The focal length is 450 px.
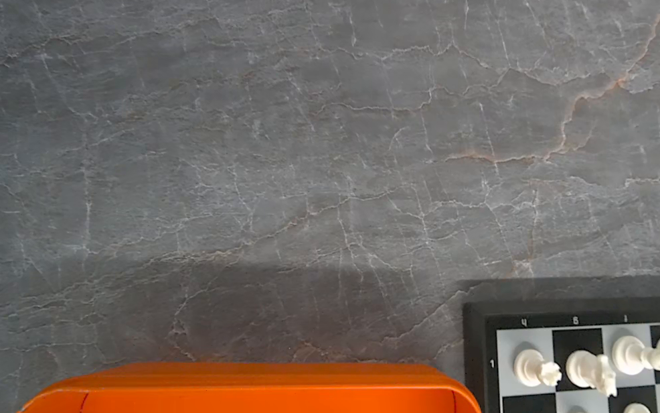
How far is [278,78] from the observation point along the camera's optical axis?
0.275 metres

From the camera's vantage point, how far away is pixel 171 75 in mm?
276

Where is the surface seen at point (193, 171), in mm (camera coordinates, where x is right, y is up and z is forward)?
(-68, 16, 265)

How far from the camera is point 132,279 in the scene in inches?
10.02

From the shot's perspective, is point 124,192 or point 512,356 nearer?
point 512,356

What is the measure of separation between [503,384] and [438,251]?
0.077 m

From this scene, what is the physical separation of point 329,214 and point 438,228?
0.063 m

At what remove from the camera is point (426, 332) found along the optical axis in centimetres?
24.5

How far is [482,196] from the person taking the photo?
260 mm

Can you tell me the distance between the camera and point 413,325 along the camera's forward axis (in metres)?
0.246

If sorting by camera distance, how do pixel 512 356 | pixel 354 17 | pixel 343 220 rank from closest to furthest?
pixel 512 356
pixel 343 220
pixel 354 17

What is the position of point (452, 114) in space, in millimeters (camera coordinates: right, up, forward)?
(77, 53, 270)

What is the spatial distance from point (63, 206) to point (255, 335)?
112mm

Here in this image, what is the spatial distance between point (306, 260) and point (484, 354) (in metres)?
0.108

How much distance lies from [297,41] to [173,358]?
0.175 metres

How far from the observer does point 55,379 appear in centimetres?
24.6

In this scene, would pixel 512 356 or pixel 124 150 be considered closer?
pixel 512 356

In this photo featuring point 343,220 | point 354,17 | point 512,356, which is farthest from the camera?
point 354,17

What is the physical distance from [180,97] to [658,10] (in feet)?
1.053

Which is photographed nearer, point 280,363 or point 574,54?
point 280,363

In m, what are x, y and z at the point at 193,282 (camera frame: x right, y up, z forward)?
(-0.067, -0.038, 0.254)

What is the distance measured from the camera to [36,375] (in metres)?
0.247

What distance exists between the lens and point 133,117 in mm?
271
